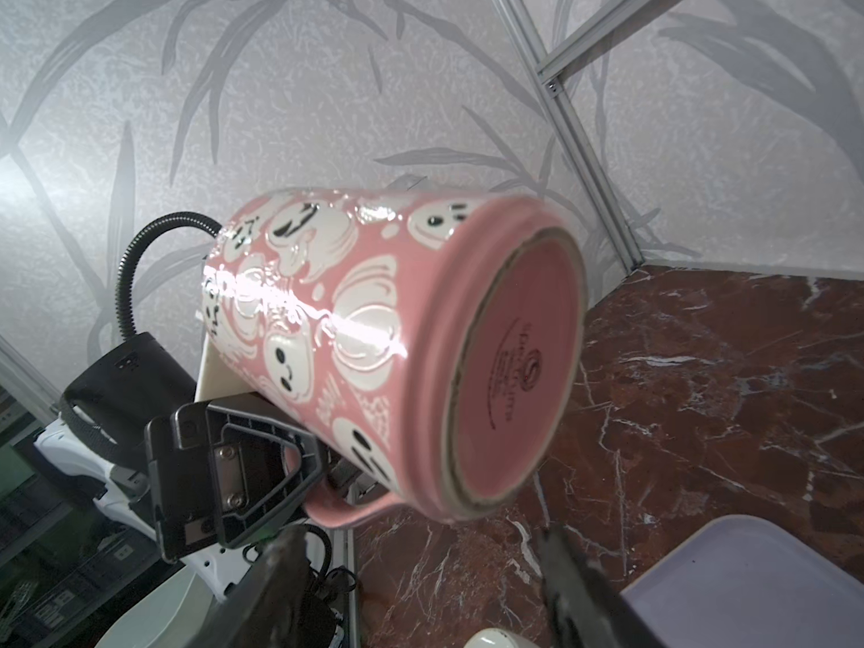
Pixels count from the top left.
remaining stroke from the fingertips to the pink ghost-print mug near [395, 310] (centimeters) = 1.2
